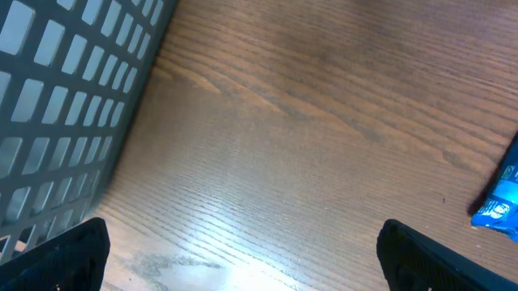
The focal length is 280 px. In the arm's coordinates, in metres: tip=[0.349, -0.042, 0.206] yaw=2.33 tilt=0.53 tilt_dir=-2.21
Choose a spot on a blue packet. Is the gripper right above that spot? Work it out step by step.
Blue packet: pixel (495, 216)
Going straight down, the gripper lands at: (259, 178)
Error right in the image ~ 0.224 m
Error up in the image ~ -0.029 m
Image right, in the arm's axes = (cos(yaw), sin(yaw)) = (cos(2.33), sin(2.33)) = (-0.688, 0.725)
Image up, in the arm's axes = (-sin(yaw), cos(yaw)) = (-0.725, -0.688)
Move = error right * image right + error up * image up = 0.224 * (-0.688, 0.725) + (-0.029) * (-0.725, -0.688) = (-0.133, 0.182) m
New position = tip + move = (0.349, -0.042) + (-0.133, 0.182) = (0.216, 0.140) m
Length of the move = sqrt((-0.133)**2 + 0.182**2) = 0.225 m
Lined up (within 0.02 m)? 0.225 >= 0.02, so no
